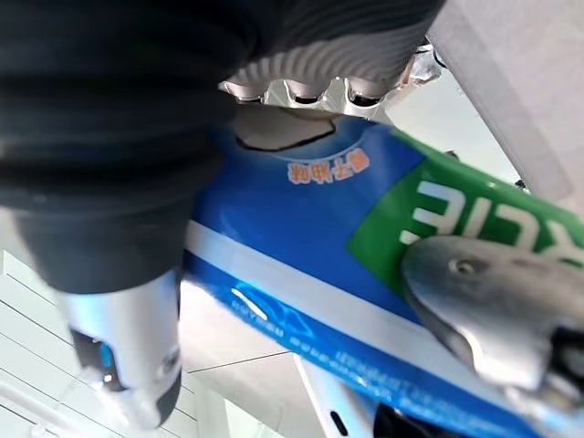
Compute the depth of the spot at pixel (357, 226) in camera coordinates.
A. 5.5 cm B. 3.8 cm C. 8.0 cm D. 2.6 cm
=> C.
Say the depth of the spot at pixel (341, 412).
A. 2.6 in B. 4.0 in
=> B.
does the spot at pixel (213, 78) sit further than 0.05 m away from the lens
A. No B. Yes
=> B.
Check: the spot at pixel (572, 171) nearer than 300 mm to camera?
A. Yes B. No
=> B.
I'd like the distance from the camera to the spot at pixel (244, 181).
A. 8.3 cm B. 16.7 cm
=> A.
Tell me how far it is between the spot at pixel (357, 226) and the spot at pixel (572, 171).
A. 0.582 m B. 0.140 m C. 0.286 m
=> A.
